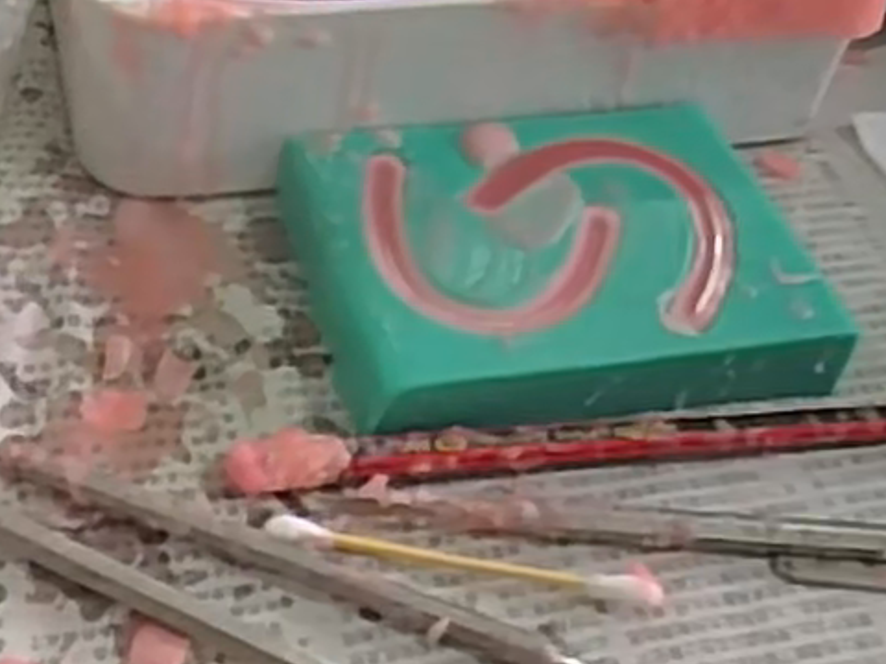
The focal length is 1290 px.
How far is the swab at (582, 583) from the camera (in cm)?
24.0
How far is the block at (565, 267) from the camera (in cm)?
28.6
